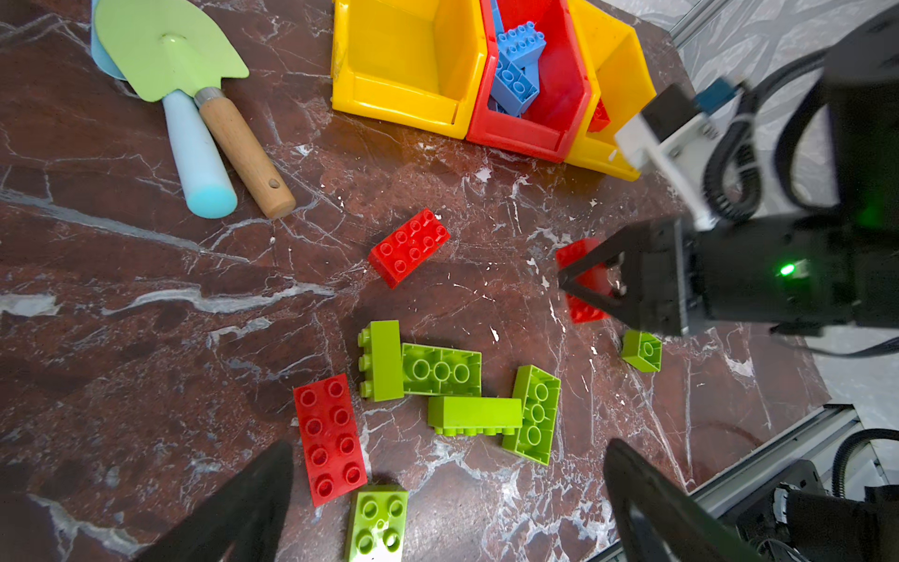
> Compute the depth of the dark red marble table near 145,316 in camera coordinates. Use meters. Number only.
0.190
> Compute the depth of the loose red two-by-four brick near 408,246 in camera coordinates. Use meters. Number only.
0.253
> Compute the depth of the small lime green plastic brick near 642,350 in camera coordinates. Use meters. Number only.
0.325
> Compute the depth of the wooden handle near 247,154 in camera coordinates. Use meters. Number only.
0.215
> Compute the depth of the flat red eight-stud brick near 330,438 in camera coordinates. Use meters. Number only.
0.193
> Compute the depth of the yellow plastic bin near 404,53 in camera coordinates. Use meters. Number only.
0.336
